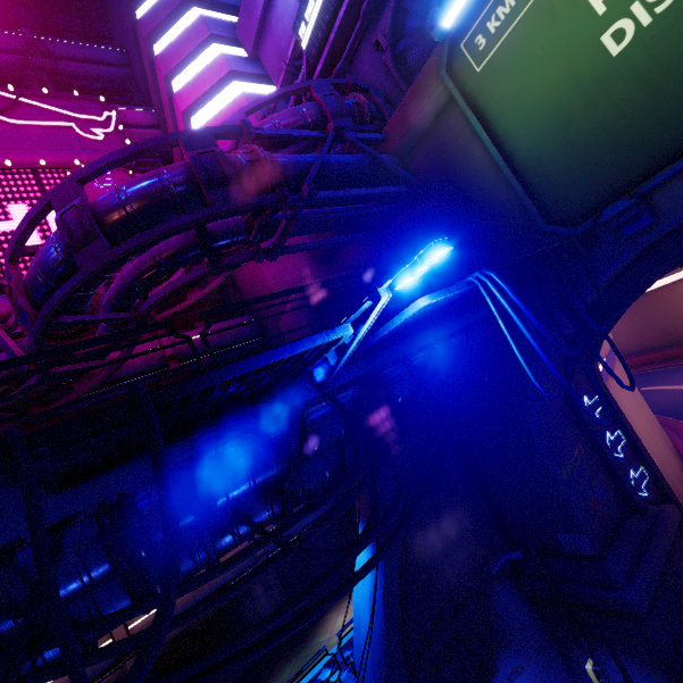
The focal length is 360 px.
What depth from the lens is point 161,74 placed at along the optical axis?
19.4 m

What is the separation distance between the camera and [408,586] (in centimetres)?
1038

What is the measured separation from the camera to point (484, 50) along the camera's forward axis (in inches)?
325

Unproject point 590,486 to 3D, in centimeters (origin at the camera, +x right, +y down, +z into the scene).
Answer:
(780, 457, 1124)

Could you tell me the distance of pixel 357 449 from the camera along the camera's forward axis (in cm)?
816

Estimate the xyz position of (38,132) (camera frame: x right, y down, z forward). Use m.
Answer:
(-13.92, -9.58, 17.00)

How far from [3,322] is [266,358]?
573 inches

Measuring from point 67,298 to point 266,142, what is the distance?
23.6 ft

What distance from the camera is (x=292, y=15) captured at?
624 inches

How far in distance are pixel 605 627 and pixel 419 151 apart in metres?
15.0

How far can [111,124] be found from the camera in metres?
18.8

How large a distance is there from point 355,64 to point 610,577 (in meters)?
20.3

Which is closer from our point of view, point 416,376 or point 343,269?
point 416,376

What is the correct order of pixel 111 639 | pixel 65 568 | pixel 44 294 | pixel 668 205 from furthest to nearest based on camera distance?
pixel 111 639 → pixel 44 294 → pixel 668 205 → pixel 65 568

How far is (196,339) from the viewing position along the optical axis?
1735 cm

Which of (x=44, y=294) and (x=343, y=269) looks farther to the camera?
(x=343, y=269)

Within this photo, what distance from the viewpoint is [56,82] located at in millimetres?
20686

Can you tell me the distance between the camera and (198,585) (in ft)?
18.4

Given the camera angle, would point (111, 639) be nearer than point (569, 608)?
No

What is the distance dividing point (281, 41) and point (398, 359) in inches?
675

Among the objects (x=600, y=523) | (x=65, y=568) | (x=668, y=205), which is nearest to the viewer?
(x=65, y=568)

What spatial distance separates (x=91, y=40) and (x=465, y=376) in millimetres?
38010

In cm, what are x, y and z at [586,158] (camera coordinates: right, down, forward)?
(498, -370, 740)
